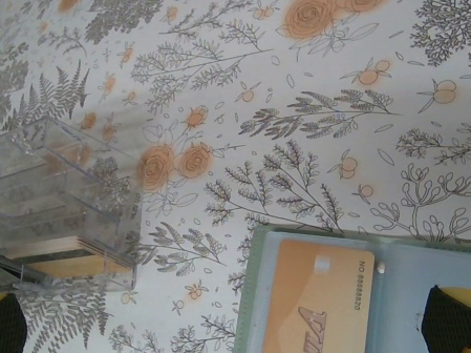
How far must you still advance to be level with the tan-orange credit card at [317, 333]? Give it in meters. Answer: 0.085 meters
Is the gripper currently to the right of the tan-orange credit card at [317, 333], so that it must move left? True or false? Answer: False
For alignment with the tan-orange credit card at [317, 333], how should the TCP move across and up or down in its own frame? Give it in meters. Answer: 0.051 meters to the right, then 0.105 meters down
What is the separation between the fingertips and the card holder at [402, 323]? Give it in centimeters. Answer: 14.5 centimeters
